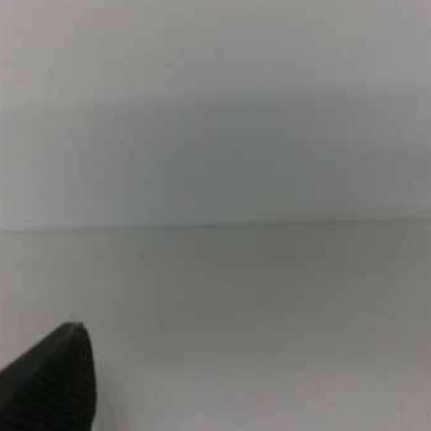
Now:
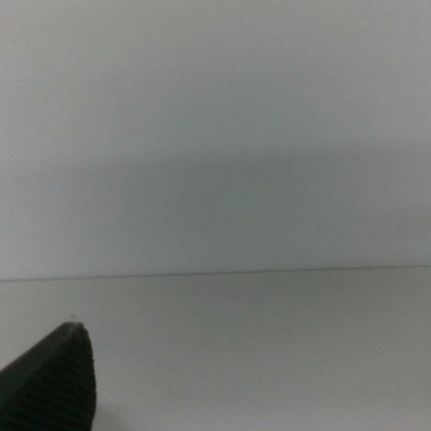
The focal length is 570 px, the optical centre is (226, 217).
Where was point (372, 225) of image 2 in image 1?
[374, 178]
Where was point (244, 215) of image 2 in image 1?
[241, 167]
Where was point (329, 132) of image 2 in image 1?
[332, 80]
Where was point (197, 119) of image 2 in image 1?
[193, 65]
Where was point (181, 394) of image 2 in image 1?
[177, 351]
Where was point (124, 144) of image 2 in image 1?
[115, 92]
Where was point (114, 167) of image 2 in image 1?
[104, 116]
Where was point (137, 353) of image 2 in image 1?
[131, 308]
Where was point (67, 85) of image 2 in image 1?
[52, 27]
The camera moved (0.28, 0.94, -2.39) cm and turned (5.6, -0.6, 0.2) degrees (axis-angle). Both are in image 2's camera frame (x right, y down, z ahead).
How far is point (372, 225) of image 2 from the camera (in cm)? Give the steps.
Same point in image 1: (374, 178)
Lens distortion: small
With the camera's turn undone = (374, 178) rotated by (-5.6, 0.6, -0.2) degrees = (380, 233)
Disparity in x = 380 - 372 = 8 px, too small to triangulate
Depth by eye ~ 65.0 cm
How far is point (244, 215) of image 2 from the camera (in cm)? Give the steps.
Same point in image 1: (241, 167)
Lens distortion: small
With the camera's turn undone = (241, 167) rotated by (-5.6, 0.6, -0.2) degrees = (247, 223)
Disparity in y = 223 - 215 = 8 px, too small to triangulate
Depth by eye ~ 65.3 cm
